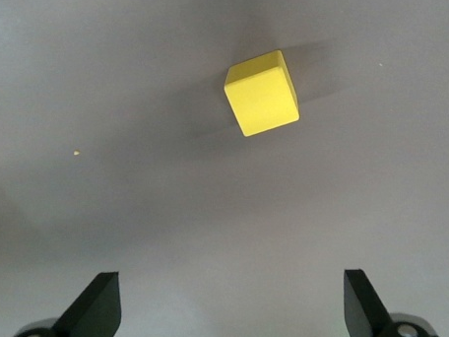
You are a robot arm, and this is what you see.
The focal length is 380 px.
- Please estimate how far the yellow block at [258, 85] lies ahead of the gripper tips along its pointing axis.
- Roughly 14 cm
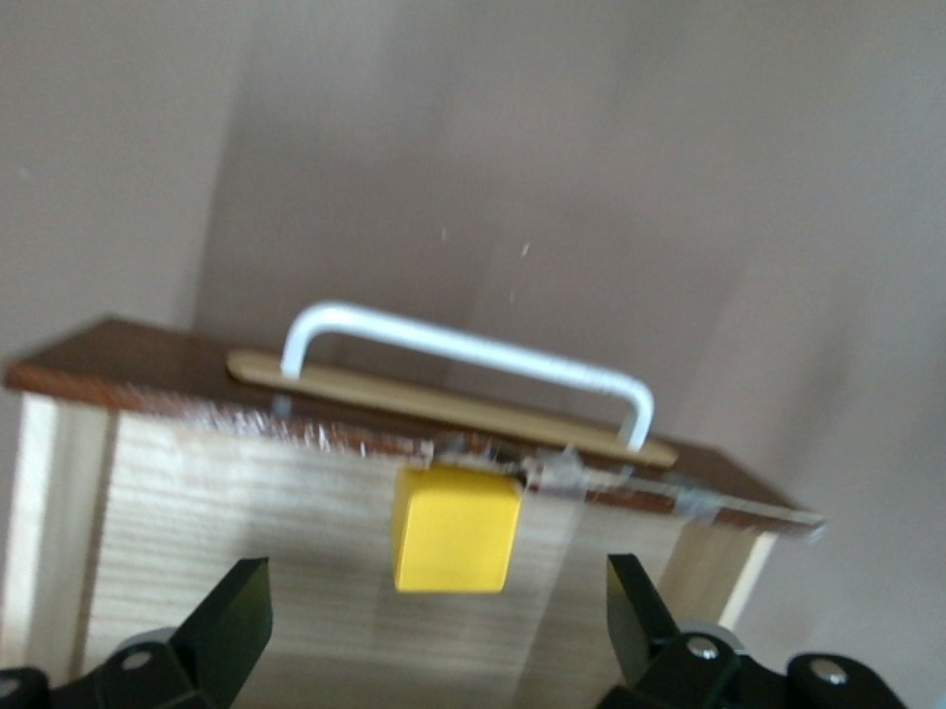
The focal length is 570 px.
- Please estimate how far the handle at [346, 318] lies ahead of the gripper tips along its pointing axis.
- Roughly 7 cm
